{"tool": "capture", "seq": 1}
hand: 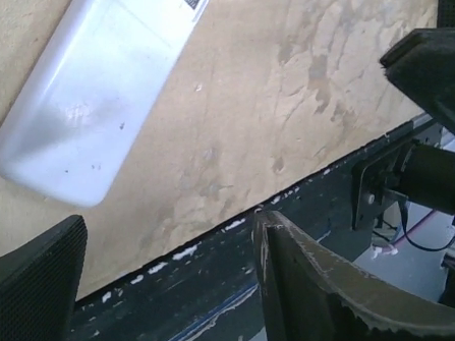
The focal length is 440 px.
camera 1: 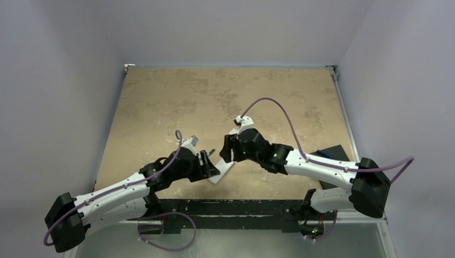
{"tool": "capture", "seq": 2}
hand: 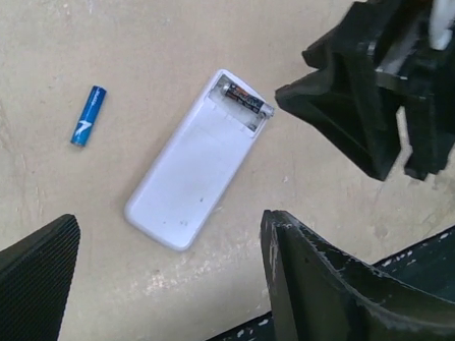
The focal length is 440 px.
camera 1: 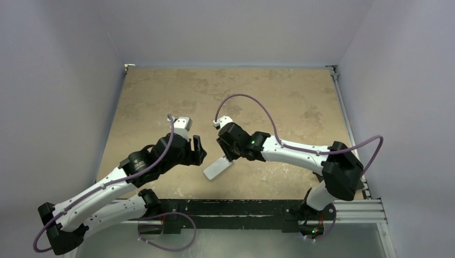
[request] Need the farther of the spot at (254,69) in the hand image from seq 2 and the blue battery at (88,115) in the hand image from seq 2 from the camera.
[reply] spot at (254,69) in the hand image from seq 2
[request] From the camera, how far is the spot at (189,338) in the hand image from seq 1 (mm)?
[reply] 295
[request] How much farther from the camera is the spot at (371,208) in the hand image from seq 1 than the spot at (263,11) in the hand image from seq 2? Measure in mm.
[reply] 102
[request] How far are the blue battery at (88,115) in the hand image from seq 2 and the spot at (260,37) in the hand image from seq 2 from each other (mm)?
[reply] 151
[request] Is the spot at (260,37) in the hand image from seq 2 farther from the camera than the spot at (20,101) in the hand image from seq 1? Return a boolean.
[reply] true
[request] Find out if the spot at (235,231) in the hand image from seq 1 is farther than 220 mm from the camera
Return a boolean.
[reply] true
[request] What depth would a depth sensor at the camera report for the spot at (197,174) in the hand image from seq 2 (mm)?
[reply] 311
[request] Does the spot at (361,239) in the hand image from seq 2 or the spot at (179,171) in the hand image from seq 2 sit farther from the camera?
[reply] spot at (361,239) in the hand image from seq 2
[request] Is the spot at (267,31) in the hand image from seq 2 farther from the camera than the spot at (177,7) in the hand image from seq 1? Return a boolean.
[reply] true
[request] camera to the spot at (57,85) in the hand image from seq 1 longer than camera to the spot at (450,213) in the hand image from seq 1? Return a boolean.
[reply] false
